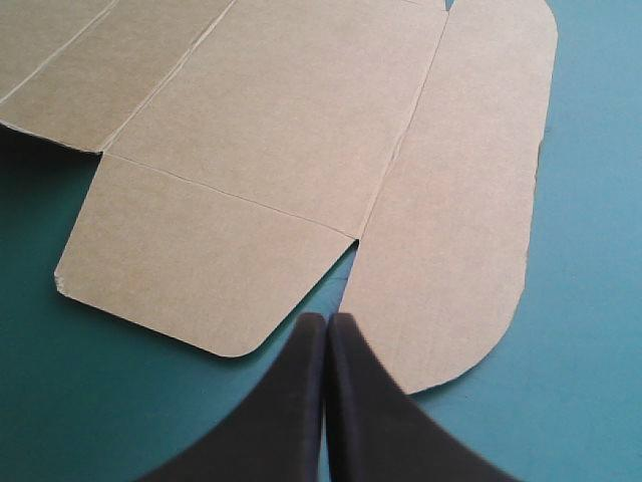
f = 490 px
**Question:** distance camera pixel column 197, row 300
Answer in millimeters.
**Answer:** 276 mm

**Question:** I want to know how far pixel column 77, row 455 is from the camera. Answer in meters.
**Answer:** 0.231 m

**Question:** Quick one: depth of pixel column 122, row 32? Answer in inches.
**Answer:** 15.9 in

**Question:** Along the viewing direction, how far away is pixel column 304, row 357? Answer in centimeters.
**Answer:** 9.5 cm

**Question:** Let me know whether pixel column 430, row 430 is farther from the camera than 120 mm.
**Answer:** No

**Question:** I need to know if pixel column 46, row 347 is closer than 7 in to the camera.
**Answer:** No

